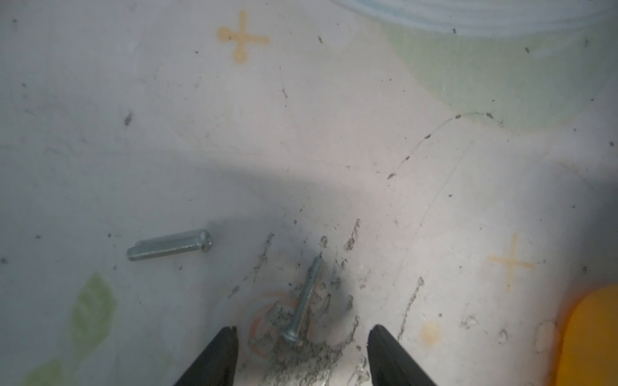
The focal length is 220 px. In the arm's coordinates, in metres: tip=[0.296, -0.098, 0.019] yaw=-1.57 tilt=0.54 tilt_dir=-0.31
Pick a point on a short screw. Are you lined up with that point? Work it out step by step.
Short screw: at (290, 333)
Going straight down, the gripper lands at: (298, 319)
Error right in the picture ≈ -0.003 m
Error up in the picture ≈ -0.006 m
Picture right, in the arm's axes = (cos(yaw), sin(yaw)) = (cos(-1.57), sin(-1.57)) = (0.001, -1.000)
Picture up, in the arm's axes = (-sin(yaw), cos(yaw)) = (1.000, 0.001)
Move = error right × picture right + error up × picture up = -0.003 × (0.001, -1.000) + (-0.006) × (1.000, 0.001) = (-0.006, 0.003) m
Goal = tip + move = (0.296, -0.098) + (-0.006, 0.003) = (0.290, -0.095) m
Length of the move = √((-0.006)² + 0.003²) = 0.007 m
Lined up (within 0.02 m)? 0.007 < 0.02, so yes
